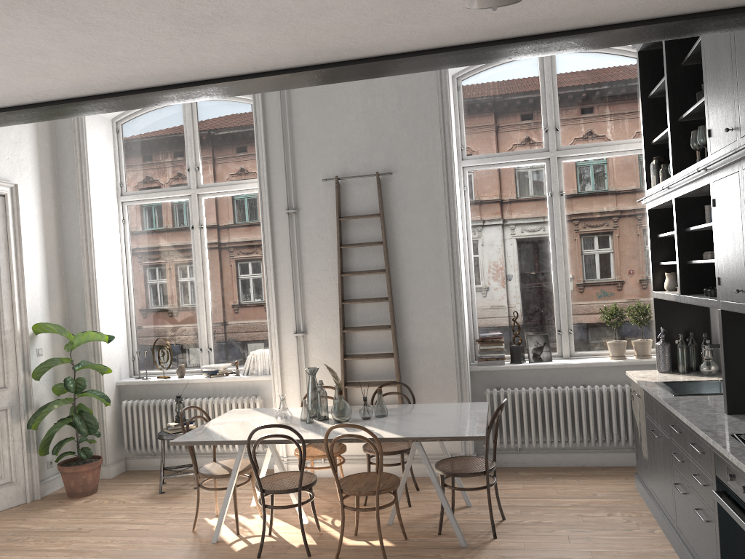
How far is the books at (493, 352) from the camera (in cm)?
608.7
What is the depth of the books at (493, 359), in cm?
607.2
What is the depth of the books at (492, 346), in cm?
608.6
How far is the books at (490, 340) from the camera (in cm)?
608.4
